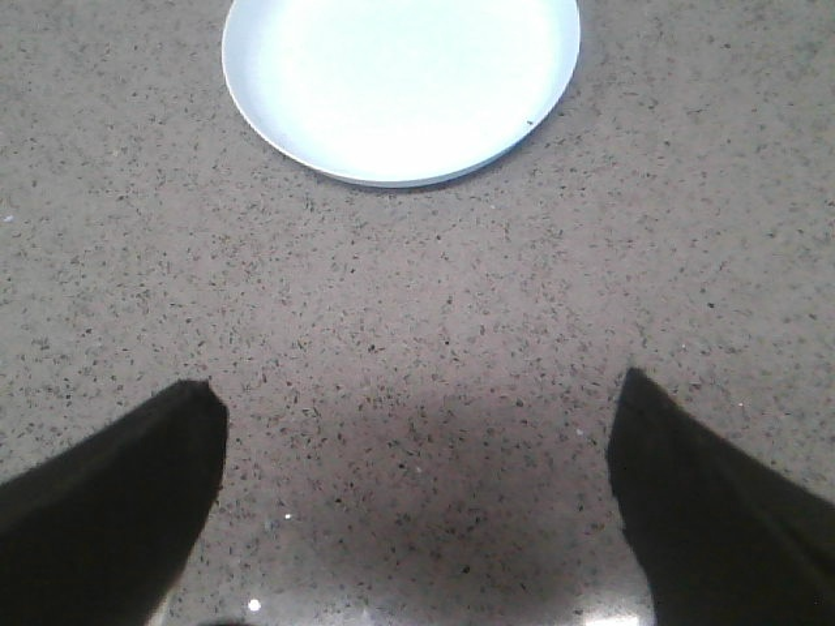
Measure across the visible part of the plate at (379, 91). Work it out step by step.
True size ≈ 16.4 cm
Opposite edges: (231, 93), (561, 93)
Apparent size = 561 − 231 = 330 px
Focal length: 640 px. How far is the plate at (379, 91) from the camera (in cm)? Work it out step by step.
Distance from the camera = focal length × true size / apparent size = 640 × 16.4 / 330 = 31.8 cm
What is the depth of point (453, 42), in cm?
35.2
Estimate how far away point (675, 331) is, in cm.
27.9
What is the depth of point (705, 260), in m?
0.291
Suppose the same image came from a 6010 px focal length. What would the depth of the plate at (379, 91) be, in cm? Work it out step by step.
Distance from the camera = focal length × true size / apparent size = 6010 × 16.4 / 330 = 298.7 cm
